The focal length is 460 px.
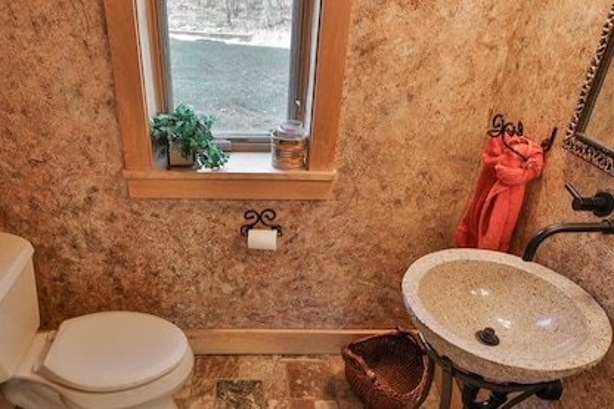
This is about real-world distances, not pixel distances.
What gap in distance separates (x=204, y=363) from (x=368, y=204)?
3.37ft

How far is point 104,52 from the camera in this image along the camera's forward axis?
147cm

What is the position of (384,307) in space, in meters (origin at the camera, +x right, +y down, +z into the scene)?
(0.34, 0.46, 2.08)

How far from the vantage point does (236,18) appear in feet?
5.59

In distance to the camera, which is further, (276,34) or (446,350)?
(276,34)

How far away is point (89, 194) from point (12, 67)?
0.48 metres

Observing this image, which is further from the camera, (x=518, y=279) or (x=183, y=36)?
(x=183, y=36)

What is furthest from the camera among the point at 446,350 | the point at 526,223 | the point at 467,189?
the point at 467,189

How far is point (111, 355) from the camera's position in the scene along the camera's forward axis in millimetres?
1488

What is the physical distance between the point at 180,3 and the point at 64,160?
0.69 m

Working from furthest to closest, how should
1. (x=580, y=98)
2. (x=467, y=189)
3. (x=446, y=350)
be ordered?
(x=467, y=189)
(x=580, y=98)
(x=446, y=350)

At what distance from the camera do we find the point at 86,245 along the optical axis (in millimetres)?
1750

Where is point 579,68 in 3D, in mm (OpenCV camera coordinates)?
(715, -354, 1367)

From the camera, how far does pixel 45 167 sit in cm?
160

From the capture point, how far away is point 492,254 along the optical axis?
4.66 ft

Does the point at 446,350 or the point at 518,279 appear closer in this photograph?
the point at 446,350

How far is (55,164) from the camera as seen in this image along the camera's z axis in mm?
1598

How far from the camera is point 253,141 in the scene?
1.86 m

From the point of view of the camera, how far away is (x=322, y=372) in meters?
2.06

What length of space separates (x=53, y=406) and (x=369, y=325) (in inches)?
52.8

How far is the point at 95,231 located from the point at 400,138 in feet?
3.94

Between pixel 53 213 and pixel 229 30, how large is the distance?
943 mm

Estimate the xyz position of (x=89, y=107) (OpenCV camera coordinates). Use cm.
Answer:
(-74, -33, 154)
